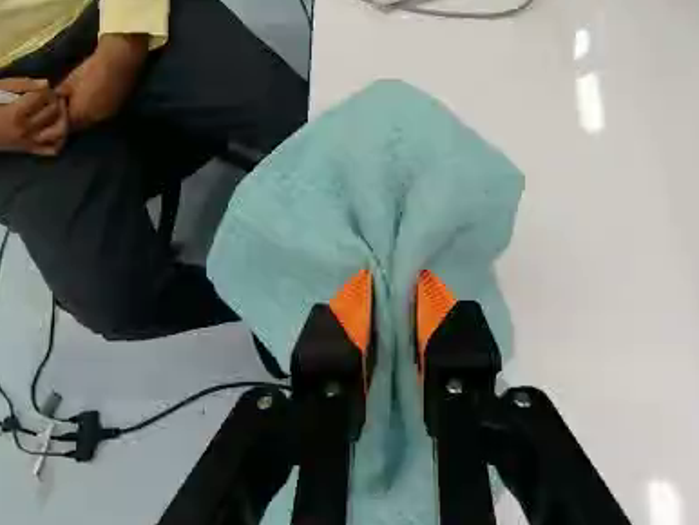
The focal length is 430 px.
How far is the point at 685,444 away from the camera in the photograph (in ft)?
0.97

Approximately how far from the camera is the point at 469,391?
12.8cm

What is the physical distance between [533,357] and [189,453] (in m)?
1.03

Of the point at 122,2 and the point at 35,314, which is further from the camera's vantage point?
the point at 35,314

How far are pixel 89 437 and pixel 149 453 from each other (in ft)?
0.50

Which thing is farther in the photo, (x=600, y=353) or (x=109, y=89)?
(x=109, y=89)

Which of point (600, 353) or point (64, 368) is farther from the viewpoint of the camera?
point (64, 368)

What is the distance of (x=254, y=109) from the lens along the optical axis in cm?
64.0

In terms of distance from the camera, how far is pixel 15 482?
117.4 cm

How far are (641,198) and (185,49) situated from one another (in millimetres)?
635

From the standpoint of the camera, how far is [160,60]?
0.64m

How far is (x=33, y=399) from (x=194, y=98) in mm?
1002

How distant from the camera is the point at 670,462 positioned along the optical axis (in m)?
0.29

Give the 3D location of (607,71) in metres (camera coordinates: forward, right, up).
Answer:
(0.375, 0.248, 0.183)

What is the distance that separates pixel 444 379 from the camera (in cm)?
13.3

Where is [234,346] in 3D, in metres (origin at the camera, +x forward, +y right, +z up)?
(1.167, -0.289, -0.211)

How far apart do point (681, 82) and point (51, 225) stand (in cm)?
77.4

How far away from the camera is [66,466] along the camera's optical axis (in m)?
1.17

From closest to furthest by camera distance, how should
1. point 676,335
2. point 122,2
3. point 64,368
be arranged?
point 676,335 < point 122,2 < point 64,368

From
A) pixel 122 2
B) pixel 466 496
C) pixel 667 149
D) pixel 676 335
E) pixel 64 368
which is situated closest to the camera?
pixel 466 496

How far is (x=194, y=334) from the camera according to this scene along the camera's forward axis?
119.0cm

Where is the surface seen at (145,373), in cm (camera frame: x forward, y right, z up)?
(118.8, -51.3, -27.9)

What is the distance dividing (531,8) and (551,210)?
22.4cm
